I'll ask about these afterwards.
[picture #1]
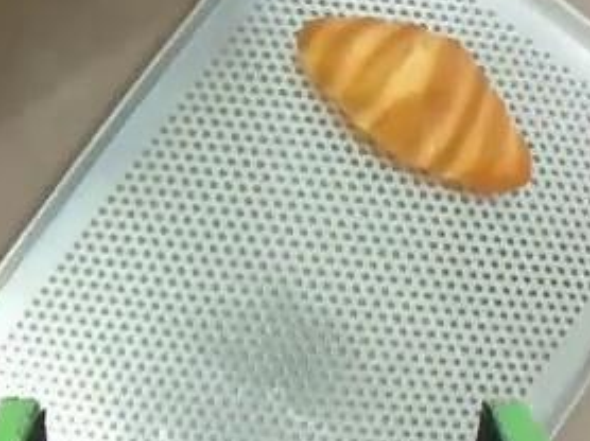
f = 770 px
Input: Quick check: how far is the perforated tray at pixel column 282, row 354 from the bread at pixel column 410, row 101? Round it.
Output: The distance is about 15 centimeters.
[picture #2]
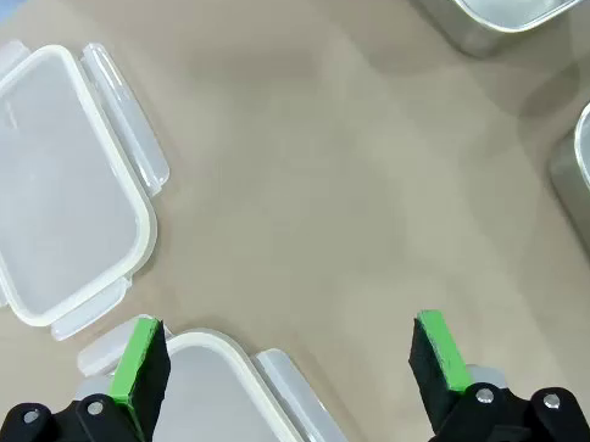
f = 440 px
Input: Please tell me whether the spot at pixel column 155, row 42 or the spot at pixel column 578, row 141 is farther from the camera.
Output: Farther: the spot at pixel column 155, row 42
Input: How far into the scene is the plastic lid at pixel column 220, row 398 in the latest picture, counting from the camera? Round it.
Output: About 25 centimeters from the camera.
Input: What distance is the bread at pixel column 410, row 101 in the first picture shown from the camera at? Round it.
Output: Estimated at 38 centimeters.
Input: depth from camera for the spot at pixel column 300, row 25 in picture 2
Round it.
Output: Somewhere near 26 centimeters.
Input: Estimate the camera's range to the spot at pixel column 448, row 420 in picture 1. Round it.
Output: I'd estimate 41 centimeters.
